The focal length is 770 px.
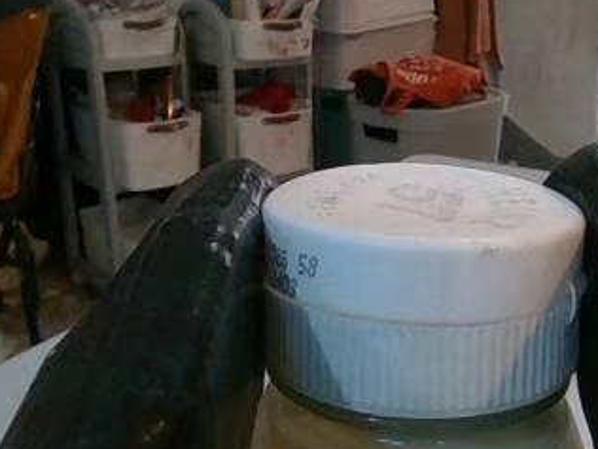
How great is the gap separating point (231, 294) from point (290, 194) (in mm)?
20

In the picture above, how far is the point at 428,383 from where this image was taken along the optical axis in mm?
75

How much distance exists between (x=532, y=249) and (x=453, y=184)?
0.021 metres

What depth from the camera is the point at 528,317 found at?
0.075m

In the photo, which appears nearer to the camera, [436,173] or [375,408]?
[375,408]

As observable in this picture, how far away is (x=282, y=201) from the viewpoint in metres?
0.086

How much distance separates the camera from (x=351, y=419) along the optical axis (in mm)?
79

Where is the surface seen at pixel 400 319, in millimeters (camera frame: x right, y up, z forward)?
(10, -9, 74)

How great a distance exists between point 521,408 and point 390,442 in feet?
0.044

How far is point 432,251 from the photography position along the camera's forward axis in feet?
0.237

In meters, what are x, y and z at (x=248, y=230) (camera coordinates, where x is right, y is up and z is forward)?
(-0.005, 0.000, 0.084)

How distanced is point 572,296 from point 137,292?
44 millimetres

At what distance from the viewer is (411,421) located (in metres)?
0.077

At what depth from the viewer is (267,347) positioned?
85 mm

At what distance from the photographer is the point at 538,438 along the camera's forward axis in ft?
0.259

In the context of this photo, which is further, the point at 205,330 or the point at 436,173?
the point at 436,173

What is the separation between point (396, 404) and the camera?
7.6cm

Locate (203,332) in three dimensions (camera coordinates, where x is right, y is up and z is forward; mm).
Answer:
(-8, -9, 67)
